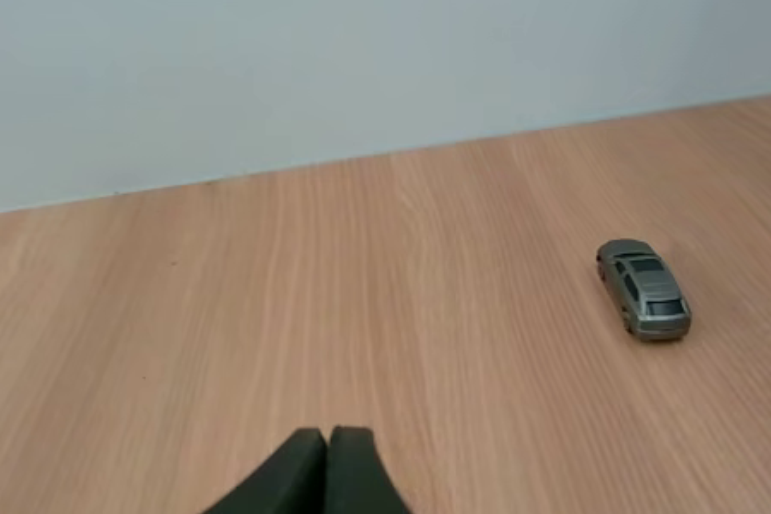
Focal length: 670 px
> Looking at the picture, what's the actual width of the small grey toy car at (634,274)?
28 millimeters
